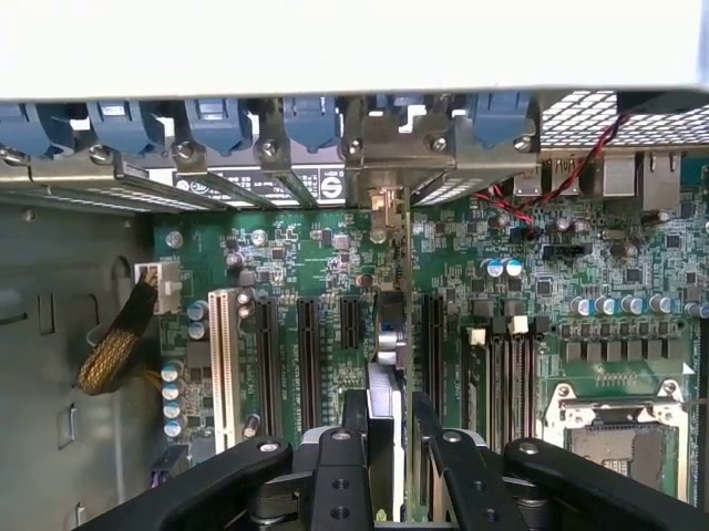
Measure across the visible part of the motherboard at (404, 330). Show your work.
True span ≈ 27.4 cm
Edge pixels: (161, 330), (701, 330)
Apparent span = 701 - 161 = 540 px
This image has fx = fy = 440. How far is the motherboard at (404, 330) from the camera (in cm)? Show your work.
Distance from the camera = focal length × true span / apparent span = 440 × 27.4 / 540 = 22.3 cm
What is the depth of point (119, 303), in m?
0.195
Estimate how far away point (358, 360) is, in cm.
21.9
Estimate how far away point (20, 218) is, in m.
0.137
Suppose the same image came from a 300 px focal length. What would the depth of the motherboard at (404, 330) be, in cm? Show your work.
Distance from the camera = focal length × true span / apparent span = 300 × 27.4 / 540 = 15.2 cm
